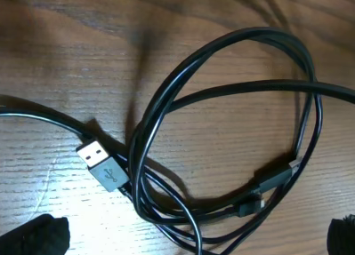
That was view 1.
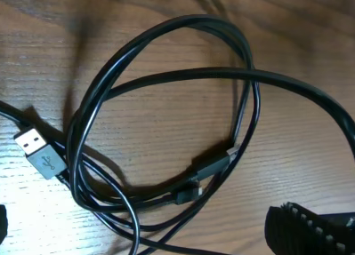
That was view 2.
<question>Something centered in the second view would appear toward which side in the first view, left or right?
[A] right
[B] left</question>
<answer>A</answer>
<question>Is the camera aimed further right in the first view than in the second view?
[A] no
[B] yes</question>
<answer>A</answer>
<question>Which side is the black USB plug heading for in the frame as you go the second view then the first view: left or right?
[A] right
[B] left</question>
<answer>A</answer>
